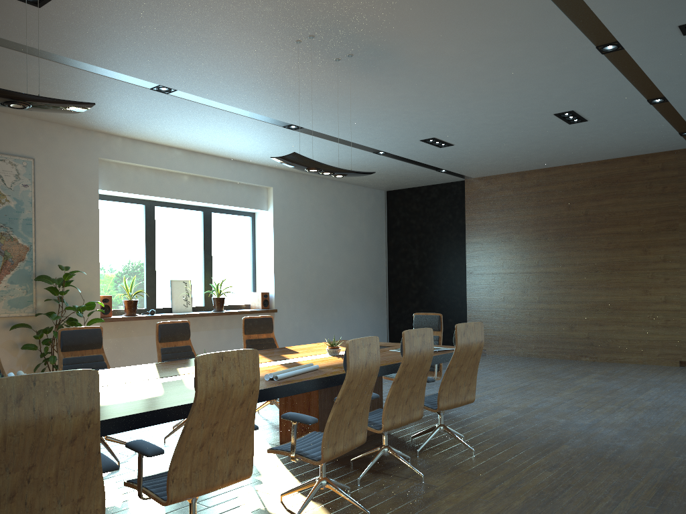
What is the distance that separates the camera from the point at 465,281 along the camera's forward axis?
12.8m

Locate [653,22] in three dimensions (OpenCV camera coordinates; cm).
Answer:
(271, -229, 519)

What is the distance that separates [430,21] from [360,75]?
139 cm

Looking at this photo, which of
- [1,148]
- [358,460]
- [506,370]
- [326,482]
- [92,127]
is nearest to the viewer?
[326,482]

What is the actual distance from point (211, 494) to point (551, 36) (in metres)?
4.87

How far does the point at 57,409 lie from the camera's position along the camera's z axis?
2290 millimetres

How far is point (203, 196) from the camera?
10.1 meters

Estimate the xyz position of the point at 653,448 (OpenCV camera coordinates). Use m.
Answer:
(2.68, 1.42, 5.13)

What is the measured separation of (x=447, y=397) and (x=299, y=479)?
1.42m

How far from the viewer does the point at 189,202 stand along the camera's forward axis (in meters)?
9.99

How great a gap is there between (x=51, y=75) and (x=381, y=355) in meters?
4.52

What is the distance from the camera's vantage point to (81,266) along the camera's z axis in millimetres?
8247

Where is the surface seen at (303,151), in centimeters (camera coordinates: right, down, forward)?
(-65, -221, 988)

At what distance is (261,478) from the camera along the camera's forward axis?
4.49m

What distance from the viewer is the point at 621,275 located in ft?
35.1

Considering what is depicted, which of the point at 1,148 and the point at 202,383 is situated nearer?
the point at 202,383

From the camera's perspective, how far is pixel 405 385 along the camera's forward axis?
14.3 feet

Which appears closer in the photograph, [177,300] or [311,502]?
[311,502]

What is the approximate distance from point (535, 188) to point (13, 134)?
29.5 ft

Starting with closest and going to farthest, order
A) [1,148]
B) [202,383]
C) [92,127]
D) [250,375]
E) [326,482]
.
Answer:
[202,383]
[250,375]
[326,482]
[1,148]
[92,127]

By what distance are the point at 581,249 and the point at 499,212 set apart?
1822 millimetres

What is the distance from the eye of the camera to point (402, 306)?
1376 centimetres

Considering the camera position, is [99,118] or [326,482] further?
[99,118]
